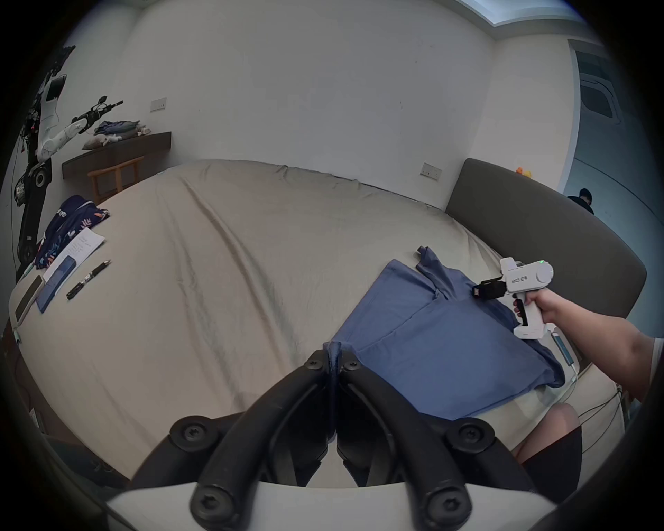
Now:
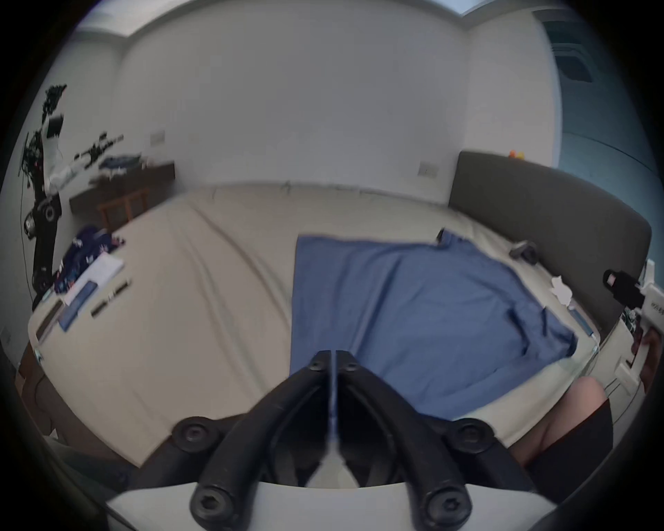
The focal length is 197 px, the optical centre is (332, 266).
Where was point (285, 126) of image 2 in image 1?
[291, 108]
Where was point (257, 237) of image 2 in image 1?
[245, 223]
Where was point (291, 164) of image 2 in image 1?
[292, 148]
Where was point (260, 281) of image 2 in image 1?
[242, 274]
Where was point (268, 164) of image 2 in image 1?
[268, 145]
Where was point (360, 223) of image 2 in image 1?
[355, 219]
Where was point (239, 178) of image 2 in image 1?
[236, 156]
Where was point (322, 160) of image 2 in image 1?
[324, 148]
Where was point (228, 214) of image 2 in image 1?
[219, 193]
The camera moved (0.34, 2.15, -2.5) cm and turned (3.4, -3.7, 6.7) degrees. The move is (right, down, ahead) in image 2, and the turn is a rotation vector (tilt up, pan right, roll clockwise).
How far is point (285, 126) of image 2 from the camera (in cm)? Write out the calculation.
Same point in image 1: (291, 108)
Lens distortion: too large to triangulate
Depth by eye ~ 107.1 cm
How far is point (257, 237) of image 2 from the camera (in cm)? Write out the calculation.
Same point in image 1: (245, 223)
Lens distortion: too large to triangulate
Depth by eye ~ 52.2 cm
